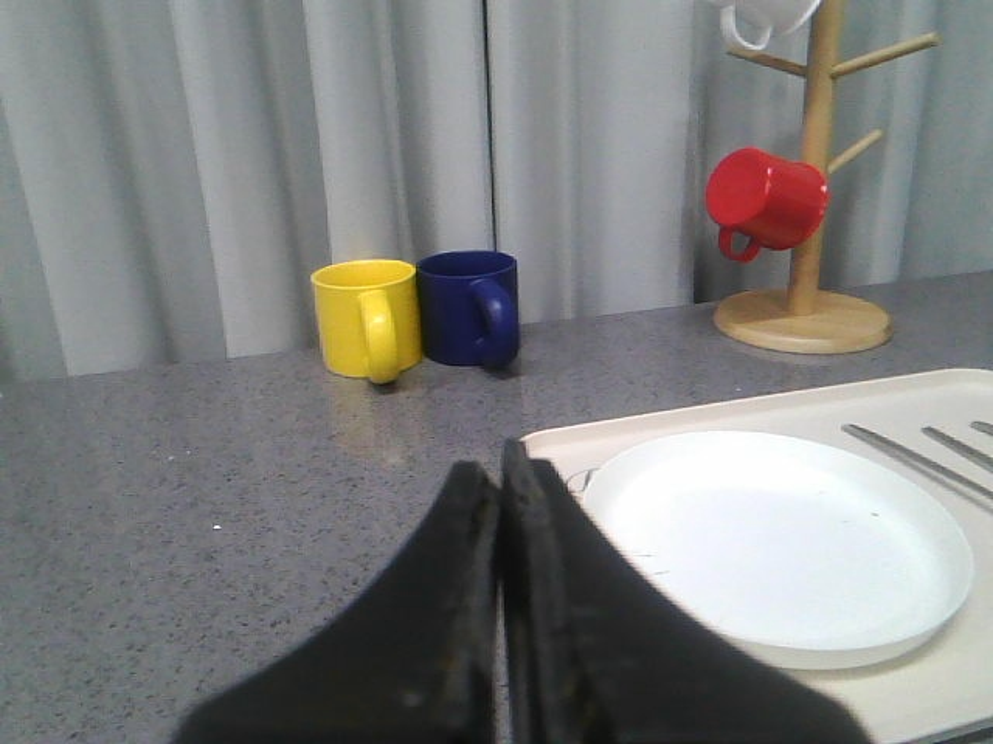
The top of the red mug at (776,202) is 16cm above the table.
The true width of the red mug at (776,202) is 9cm.
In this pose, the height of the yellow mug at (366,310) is 8cm.
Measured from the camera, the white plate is 39cm away.
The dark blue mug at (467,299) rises 8cm from the table.
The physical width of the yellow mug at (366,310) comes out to 8cm.
